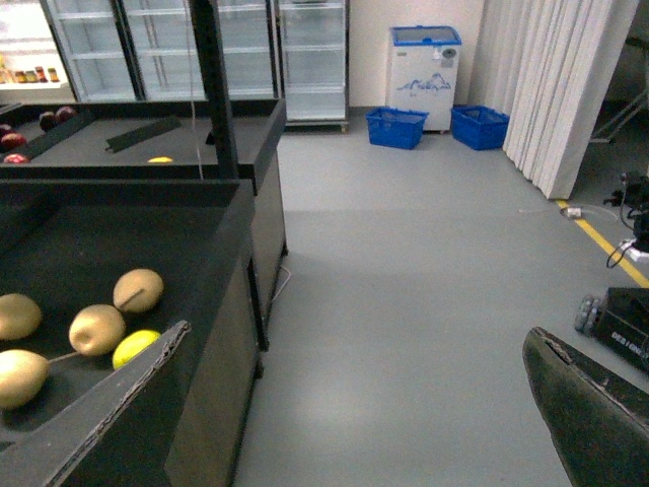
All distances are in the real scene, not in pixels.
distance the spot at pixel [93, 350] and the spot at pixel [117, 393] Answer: 71.0 centimeters
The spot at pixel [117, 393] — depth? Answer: 7.3 centimeters
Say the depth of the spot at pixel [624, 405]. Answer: 7.2 centimeters
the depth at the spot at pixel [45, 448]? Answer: 6.2 centimeters
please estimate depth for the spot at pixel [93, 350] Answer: 67.3 centimeters
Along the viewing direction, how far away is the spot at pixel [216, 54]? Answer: 89.8 centimeters
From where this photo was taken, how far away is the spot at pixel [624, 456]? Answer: 7.1 centimeters
